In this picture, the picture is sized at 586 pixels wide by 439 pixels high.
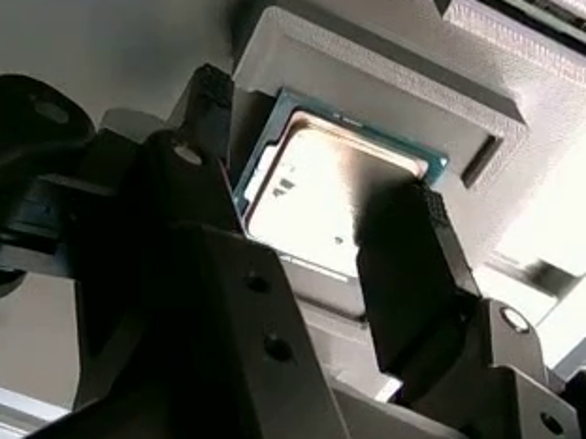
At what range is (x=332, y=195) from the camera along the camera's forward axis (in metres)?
0.157

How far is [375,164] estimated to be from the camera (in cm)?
15.3

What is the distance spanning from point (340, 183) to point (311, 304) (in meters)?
0.037

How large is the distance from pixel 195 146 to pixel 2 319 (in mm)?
102

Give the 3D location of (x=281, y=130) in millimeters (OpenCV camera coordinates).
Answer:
(-2, -18, 150)

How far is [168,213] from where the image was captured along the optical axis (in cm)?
9.9

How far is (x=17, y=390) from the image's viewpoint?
20.9cm

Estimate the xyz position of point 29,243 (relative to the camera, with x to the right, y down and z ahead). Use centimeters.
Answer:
(-3.9, 0.4, 10.9)

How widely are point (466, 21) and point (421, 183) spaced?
0.130 ft

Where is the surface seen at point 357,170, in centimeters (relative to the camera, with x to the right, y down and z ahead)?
(1.3, -1.0, 15.4)

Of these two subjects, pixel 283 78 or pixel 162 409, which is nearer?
pixel 162 409

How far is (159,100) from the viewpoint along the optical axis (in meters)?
0.160

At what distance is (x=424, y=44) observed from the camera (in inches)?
6.04

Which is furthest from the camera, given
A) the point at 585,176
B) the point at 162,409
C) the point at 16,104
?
the point at 585,176

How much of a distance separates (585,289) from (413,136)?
75 mm

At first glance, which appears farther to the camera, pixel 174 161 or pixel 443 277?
pixel 443 277

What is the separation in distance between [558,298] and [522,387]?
10.6 centimetres

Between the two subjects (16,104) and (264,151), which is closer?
(16,104)

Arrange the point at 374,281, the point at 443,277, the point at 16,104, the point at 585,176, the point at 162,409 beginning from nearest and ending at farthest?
the point at 162,409 < the point at 16,104 < the point at 443,277 < the point at 374,281 < the point at 585,176

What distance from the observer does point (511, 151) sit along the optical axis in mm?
153

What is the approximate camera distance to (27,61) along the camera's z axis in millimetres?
155

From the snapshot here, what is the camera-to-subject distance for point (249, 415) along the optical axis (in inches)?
2.79
